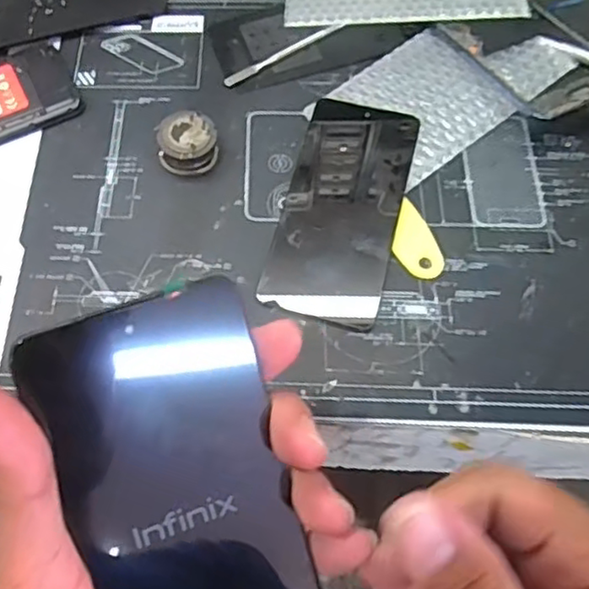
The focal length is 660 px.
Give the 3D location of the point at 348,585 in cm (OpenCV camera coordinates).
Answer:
(1.9, 10.6, 24.5)

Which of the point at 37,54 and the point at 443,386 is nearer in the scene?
the point at 443,386

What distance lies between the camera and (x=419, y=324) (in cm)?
40.1

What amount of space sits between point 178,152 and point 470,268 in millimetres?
197

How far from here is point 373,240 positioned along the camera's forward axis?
0.42 m

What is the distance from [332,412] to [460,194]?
174mm

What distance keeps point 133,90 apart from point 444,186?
0.23 m

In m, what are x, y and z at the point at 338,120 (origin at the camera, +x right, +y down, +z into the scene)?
(0.030, -0.120, 0.456)

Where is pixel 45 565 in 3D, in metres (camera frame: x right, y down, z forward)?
(-0.069, 0.075, 0.177)

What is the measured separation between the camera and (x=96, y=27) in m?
0.49

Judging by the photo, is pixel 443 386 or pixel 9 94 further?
pixel 9 94

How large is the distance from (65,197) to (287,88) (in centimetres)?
17.8

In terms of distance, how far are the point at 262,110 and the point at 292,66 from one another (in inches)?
1.79

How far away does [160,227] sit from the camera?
1.366ft

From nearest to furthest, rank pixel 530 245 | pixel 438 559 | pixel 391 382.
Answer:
pixel 438 559, pixel 391 382, pixel 530 245

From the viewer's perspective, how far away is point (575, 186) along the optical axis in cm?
45.3

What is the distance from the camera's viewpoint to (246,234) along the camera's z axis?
419mm

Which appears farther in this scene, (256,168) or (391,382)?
(256,168)

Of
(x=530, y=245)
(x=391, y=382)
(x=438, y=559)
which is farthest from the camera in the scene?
(x=530, y=245)

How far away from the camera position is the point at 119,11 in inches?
19.76

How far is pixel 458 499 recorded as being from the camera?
22.1 centimetres

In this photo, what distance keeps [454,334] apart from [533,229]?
9.3cm

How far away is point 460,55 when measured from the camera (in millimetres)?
486
